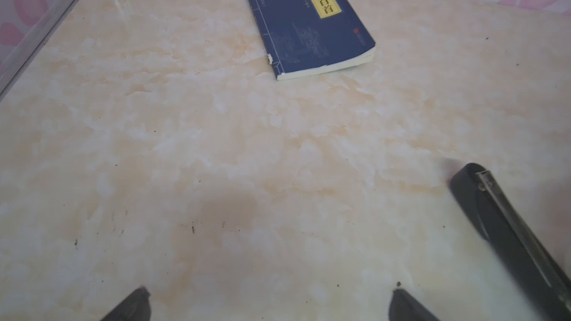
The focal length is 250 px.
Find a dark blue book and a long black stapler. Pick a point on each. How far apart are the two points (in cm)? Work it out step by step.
Dark blue book: at (310, 22), depth ≈ 34.2 cm
Long black stapler: at (524, 254), depth ≈ 20.8 cm
Difference in the image plane ≈ 29.3 cm
Depth difference = 34.2 − 20.8 = 13.4 cm
Total distance = √(difference in the image plane² + depth difference²) = √(29.3² + 13.4²) = 32.2 cm
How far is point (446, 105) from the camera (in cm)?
31.0
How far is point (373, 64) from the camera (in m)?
0.334
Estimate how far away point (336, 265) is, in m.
0.217
